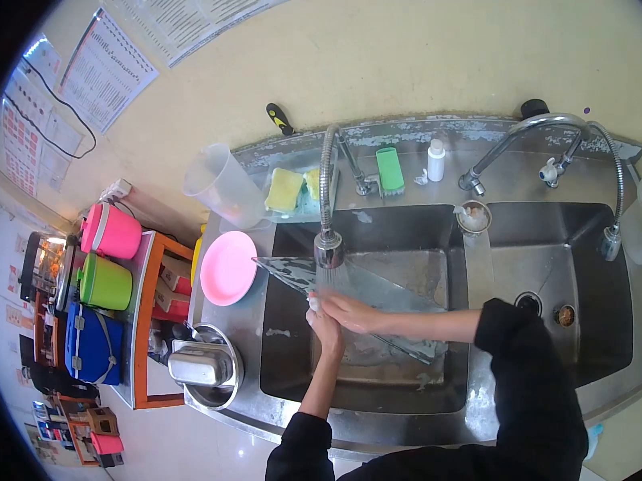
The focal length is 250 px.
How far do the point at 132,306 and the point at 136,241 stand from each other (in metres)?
0.331

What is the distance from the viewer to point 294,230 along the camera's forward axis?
2.276ft

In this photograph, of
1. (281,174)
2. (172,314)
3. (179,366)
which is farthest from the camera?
(172,314)

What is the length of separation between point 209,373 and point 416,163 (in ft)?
2.295

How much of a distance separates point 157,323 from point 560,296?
2.511m

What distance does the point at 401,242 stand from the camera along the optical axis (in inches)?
31.88

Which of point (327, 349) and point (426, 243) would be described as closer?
point (327, 349)

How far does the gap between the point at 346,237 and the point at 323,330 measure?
0.517m

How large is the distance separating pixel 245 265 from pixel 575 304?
106.8cm

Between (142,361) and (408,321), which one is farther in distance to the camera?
(142,361)

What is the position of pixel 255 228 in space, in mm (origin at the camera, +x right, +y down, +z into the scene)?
(-182, -34, 673)

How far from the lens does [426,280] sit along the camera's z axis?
0.753 m

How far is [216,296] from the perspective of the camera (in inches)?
23.86

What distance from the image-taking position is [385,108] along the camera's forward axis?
49.5 cm

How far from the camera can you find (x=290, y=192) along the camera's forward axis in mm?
621

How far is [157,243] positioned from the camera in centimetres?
97.0

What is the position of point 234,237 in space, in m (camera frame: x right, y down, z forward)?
(-0.234, -0.007, 0.640)

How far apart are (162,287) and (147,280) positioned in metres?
0.405

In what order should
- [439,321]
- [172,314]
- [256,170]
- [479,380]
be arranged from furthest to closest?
1. [172,314]
2. [256,170]
3. [479,380]
4. [439,321]

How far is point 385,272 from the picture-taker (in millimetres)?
811

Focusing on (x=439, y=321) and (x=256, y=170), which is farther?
(x=256, y=170)

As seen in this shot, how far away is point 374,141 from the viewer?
564 mm

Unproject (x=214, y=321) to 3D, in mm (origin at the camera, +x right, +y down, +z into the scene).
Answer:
(-294, 216, 601)
